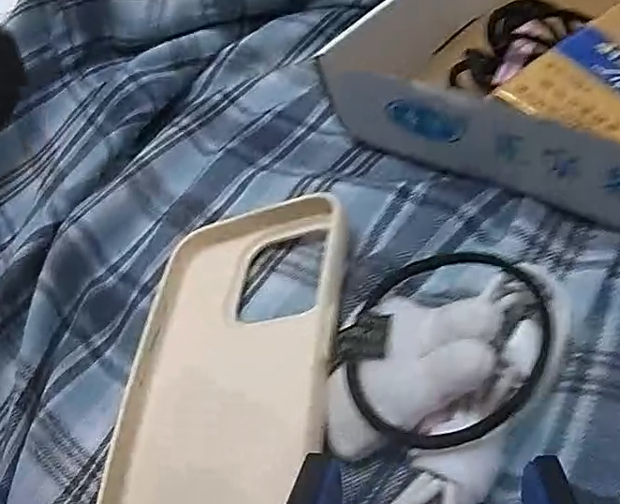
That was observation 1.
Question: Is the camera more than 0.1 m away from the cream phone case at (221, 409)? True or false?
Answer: True

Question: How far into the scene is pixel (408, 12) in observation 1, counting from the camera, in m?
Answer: 0.242

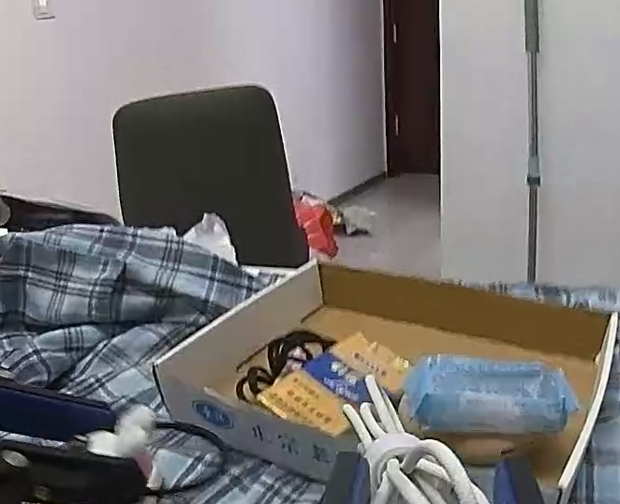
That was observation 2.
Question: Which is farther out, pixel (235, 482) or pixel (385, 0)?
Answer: pixel (385, 0)

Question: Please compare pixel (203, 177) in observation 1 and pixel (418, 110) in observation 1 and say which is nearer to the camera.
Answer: pixel (418, 110) in observation 1

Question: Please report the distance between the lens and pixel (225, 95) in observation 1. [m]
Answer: 0.299

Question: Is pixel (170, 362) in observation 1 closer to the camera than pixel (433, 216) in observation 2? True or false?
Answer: True

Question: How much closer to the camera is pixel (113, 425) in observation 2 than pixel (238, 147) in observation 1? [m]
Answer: 0.054

